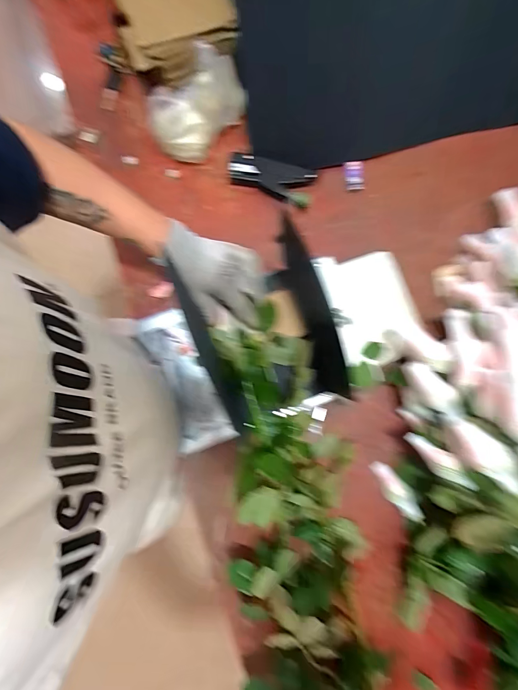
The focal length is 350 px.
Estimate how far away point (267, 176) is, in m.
0.583
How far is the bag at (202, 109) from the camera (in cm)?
54.1
